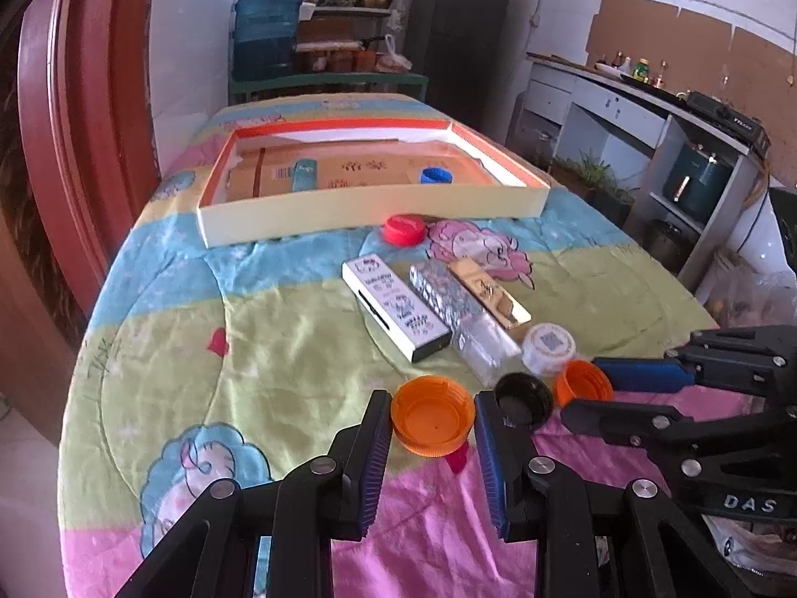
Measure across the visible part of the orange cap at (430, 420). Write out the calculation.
True span ≈ 3.1 cm
Opposite edges: (424, 457), (439, 376)
Apparent span = √((439 - 424)² + (457 - 376)²) = 82 px
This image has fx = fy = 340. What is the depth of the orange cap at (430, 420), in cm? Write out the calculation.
Distance = focal length · true span / apparent span = 340 · 3.1 / 82 = 12.9 cm
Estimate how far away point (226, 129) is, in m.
0.434
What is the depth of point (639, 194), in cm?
115.4
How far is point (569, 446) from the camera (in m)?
0.146
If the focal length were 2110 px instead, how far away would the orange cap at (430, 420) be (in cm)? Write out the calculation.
Distance = focal length · true span / apparent span = 2110 · 3.1 / 82 = 79.8 cm
